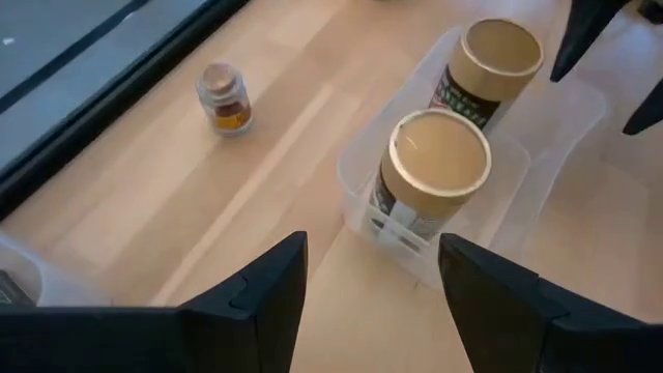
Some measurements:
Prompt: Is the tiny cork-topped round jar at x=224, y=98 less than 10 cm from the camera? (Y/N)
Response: N

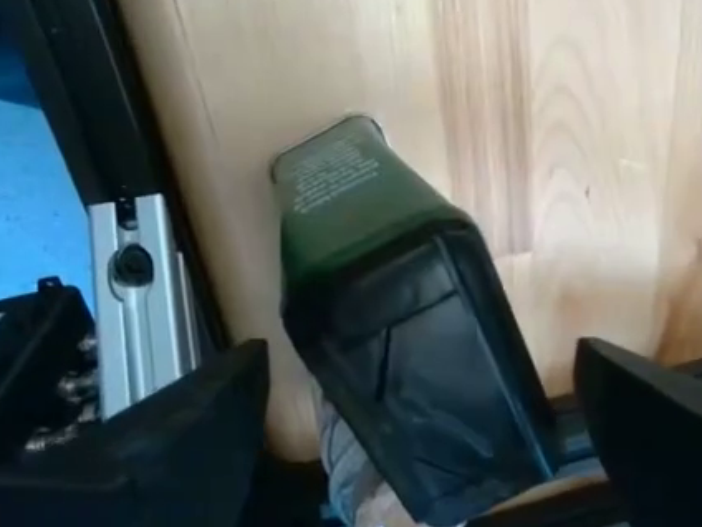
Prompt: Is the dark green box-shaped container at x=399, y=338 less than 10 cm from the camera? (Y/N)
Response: Y

